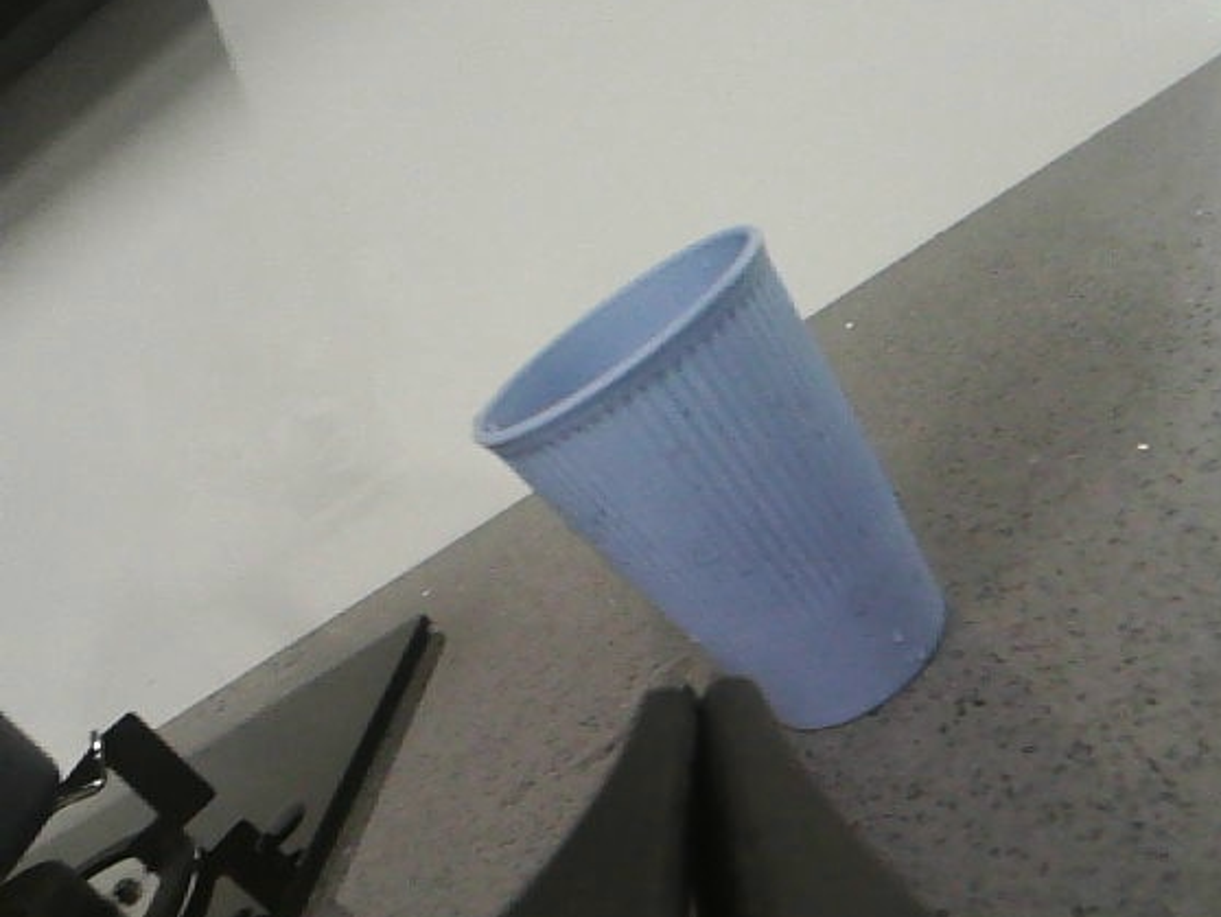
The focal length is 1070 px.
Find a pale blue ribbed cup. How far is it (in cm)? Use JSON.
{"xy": [683, 423], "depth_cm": 21.5}
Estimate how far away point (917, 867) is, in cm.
21.2
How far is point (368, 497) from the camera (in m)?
0.611
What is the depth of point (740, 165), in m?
0.537
